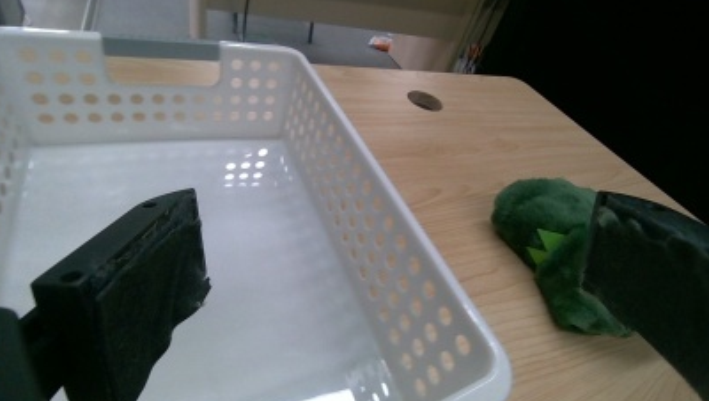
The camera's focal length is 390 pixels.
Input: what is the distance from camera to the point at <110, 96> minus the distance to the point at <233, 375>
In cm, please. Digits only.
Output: 8
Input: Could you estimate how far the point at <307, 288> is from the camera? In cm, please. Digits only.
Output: 25
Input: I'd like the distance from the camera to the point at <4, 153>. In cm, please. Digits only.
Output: 23
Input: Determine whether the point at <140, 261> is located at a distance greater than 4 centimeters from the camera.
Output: yes
